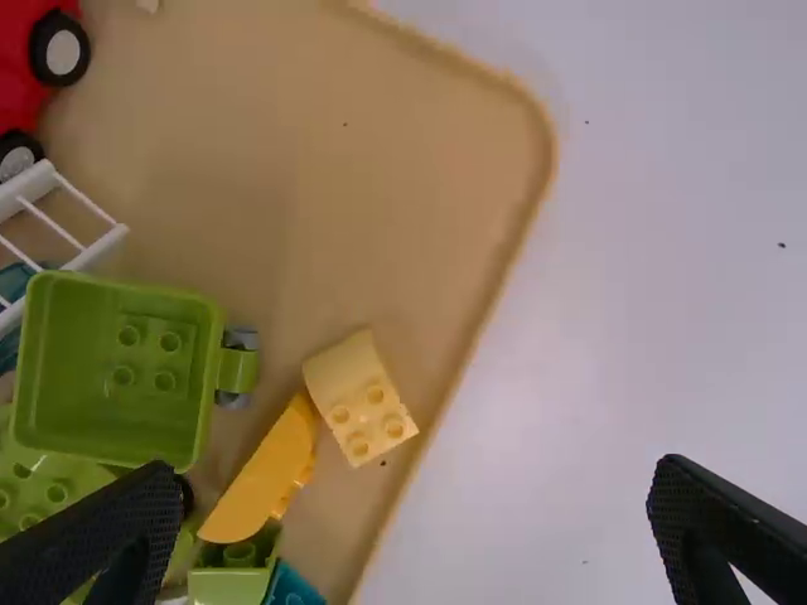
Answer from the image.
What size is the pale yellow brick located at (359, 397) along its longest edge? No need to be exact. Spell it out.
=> forty-nine millimetres
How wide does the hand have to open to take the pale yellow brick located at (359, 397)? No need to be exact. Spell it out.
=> thirty-three millimetres
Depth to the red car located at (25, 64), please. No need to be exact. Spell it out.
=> one hundred eighty-three millimetres
